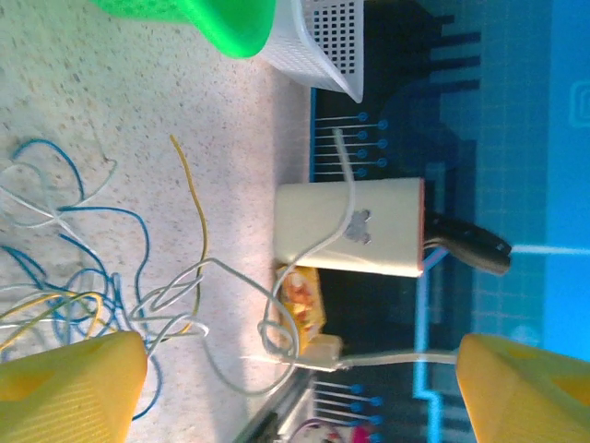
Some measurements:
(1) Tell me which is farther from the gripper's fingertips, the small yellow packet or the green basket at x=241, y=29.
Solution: small yellow packet
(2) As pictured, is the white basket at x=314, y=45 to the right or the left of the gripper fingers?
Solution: right
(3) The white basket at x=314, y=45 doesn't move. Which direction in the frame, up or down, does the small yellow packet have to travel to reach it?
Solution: up
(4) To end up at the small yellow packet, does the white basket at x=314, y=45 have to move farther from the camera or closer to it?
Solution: farther
